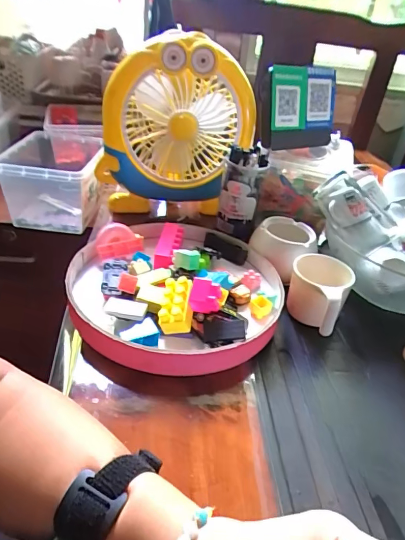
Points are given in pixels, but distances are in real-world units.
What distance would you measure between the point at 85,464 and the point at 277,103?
555 mm

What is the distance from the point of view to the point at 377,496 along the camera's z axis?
358 millimetres

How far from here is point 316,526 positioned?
0.212 m

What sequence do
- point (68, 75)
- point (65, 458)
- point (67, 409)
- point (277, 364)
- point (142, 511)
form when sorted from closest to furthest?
point (142, 511) → point (65, 458) → point (67, 409) → point (277, 364) → point (68, 75)

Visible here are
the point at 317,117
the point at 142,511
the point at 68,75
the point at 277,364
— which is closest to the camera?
the point at 142,511

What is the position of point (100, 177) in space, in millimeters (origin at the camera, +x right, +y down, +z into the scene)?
(-165, -150, 655)

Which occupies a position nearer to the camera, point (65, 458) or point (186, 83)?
point (65, 458)

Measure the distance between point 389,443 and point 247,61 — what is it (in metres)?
1.255

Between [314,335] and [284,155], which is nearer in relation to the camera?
[314,335]

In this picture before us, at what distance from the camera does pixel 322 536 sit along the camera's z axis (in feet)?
0.675

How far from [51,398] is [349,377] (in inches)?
12.98

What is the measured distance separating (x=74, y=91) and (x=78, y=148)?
0.790ft

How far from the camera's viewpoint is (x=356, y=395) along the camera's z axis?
1.483 feet

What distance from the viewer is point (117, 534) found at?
23.2 centimetres

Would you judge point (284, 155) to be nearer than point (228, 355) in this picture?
No

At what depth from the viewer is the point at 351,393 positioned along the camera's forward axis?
1.486 ft

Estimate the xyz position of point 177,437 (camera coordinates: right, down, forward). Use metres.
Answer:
(-0.022, 0.149, 0.361)

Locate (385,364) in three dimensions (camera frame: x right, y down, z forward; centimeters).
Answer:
(22.5, 11.7, 49.6)

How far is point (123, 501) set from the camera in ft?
0.803

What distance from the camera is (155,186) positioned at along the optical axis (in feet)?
2.240

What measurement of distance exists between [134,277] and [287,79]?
1.299 feet

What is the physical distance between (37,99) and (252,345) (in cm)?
85.2

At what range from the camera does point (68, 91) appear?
100.1 centimetres
